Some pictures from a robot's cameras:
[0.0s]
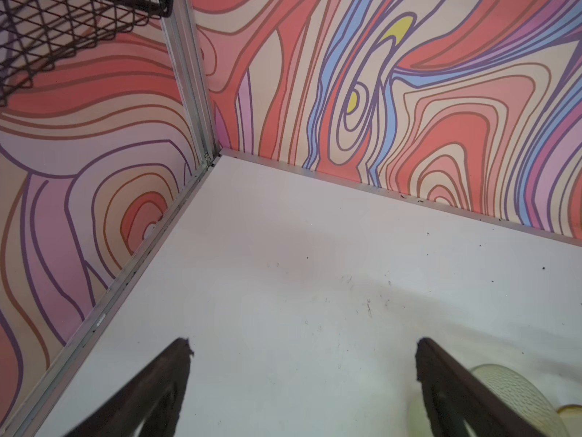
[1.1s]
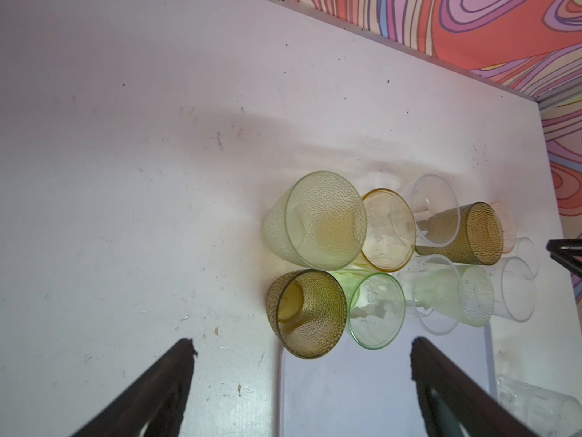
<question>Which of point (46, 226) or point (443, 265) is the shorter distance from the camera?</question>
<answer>Point (46, 226).</answer>
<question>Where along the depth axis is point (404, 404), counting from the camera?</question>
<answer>13.4 inches.</answer>
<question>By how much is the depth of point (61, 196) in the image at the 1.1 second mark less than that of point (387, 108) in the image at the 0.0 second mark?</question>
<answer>5.6 inches.</answer>
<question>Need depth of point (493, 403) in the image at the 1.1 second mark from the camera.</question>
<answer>2.5 inches.</answer>
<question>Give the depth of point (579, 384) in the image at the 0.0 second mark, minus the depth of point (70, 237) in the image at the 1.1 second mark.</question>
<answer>2.1 inches.</answer>
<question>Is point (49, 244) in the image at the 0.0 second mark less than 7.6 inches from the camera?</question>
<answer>Nope.</answer>
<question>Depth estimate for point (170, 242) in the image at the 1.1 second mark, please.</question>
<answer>10.2 inches.</answer>
